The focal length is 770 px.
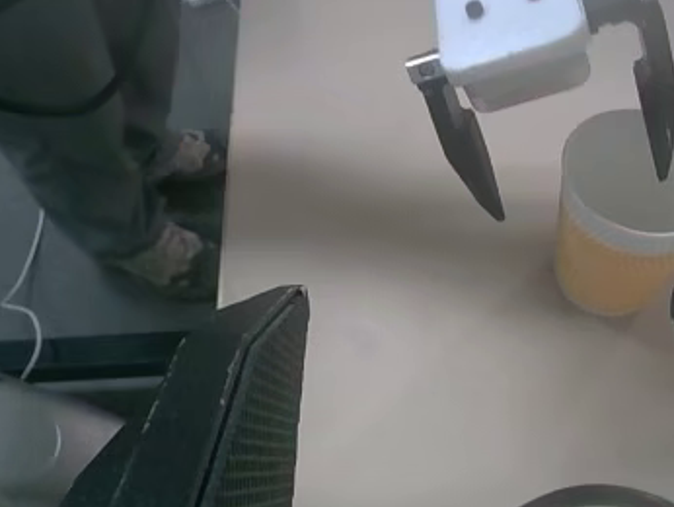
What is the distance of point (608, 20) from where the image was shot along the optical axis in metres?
0.249

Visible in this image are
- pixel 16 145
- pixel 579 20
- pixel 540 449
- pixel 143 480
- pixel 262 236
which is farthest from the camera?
pixel 16 145

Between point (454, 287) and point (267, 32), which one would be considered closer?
point (454, 287)

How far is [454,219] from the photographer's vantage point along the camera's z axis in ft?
1.316

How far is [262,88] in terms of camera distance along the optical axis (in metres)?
0.469

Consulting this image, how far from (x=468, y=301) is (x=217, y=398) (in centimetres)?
31.2

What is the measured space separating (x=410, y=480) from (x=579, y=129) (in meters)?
0.165

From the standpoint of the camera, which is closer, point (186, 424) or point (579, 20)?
point (186, 424)

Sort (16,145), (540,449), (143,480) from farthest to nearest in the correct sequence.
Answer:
(16,145) > (540,449) > (143,480)

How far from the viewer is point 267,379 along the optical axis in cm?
8.1

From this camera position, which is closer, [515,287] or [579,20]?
[579,20]

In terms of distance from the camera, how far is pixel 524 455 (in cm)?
33.0

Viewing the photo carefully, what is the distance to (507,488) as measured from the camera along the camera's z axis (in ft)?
1.055

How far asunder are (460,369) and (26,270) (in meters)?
1.117

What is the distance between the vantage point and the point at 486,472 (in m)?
0.327

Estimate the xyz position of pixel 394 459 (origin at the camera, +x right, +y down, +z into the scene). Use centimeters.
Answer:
(2.5, 8.9, 33.5)

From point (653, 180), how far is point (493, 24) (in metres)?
0.127

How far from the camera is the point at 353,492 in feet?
1.076

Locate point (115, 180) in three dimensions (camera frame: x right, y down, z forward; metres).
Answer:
(-0.290, -0.097, 1.055)

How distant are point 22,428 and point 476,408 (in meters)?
0.248

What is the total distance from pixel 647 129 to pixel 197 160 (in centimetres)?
108.9

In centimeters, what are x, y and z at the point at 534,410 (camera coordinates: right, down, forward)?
(8.9, 7.1, 34.1)

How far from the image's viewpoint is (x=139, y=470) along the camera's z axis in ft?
0.222
